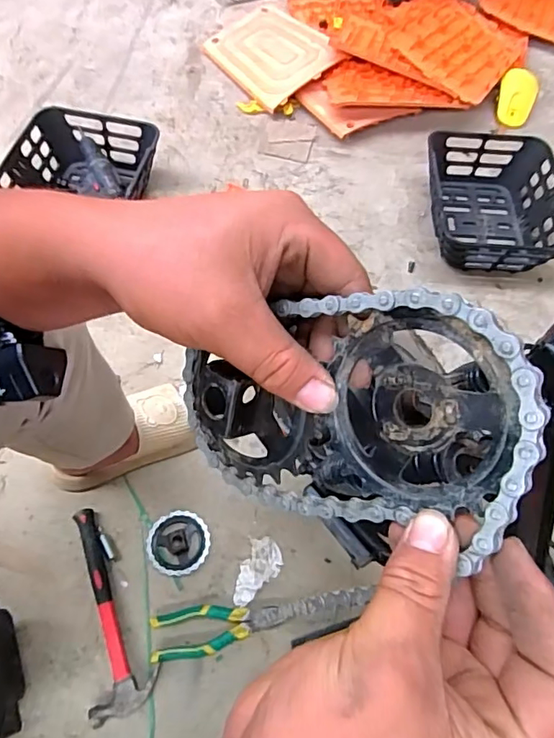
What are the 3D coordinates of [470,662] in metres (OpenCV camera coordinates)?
(0.073, 0.111, 0.196)

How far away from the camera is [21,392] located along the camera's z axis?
0.275 m

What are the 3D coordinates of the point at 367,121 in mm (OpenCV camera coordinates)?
(199, -545, 1142)

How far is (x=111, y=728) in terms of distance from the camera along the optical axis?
65.7 centimetres

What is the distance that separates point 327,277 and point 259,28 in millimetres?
1290

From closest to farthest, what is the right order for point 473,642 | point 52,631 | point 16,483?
point 473,642 < point 52,631 < point 16,483

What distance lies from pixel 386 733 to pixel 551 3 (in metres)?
1.857

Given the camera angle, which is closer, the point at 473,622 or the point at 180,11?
the point at 473,622

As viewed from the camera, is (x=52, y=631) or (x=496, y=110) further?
(x=496, y=110)

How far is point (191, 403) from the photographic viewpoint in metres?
0.282

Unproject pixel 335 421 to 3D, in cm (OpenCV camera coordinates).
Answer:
(2.5, 2.3, 22.4)

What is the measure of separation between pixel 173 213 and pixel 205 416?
0.092 meters

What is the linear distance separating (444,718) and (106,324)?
85.3 cm

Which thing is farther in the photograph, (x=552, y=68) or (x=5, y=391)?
(x=552, y=68)

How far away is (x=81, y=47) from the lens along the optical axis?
4.005ft

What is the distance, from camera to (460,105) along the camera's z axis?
3.792 feet

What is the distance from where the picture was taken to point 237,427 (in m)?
0.239

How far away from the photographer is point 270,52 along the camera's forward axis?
3.976ft

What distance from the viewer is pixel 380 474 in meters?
0.216

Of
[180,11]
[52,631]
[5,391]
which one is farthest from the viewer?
[180,11]

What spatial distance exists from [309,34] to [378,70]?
0.621ft

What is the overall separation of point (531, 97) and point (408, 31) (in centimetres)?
32.5

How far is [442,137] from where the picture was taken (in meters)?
1.047
